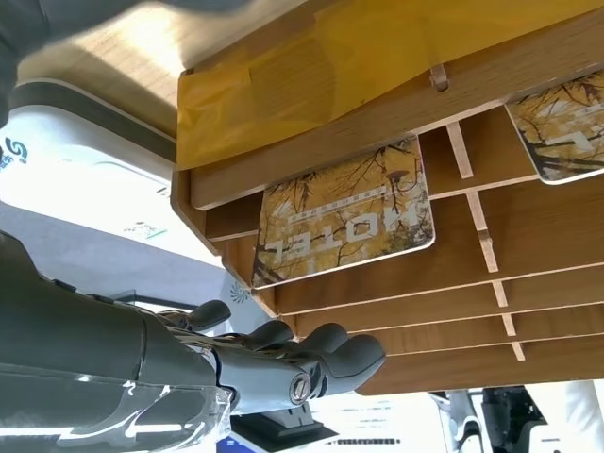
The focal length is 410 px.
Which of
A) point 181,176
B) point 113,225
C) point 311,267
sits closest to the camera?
point 311,267

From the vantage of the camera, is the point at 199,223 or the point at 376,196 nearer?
the point at 376,196

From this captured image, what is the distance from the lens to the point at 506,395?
1787 mm

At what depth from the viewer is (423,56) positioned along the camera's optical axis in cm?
12.7

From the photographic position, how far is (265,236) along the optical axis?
12.8 cm

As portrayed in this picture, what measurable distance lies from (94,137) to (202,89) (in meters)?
0.053

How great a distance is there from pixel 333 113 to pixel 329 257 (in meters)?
0.051

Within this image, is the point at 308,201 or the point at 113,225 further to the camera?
the point at 113,225

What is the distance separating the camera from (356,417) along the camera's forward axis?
24.069 ft

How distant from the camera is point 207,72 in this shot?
167 mm

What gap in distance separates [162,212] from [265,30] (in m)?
0.121

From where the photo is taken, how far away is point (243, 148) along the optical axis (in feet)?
0.489

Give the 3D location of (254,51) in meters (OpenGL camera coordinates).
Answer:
(-0.019, 0.069, -0.161)

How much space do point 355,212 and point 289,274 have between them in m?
0.026

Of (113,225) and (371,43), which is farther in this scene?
(113,225)

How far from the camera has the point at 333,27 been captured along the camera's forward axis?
0.147 m

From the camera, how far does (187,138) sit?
0.529ft

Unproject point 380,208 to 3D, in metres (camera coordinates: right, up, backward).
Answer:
(0.022, 0.005, -0.115)

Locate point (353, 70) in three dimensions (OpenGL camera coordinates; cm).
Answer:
(1.7, 5.2, -13.8)

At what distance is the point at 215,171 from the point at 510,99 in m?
0.099

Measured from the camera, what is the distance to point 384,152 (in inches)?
4.96

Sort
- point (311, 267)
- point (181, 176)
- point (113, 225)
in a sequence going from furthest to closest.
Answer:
1. point (113, 225)
2. point (181, 176)
3. point (311, 267)
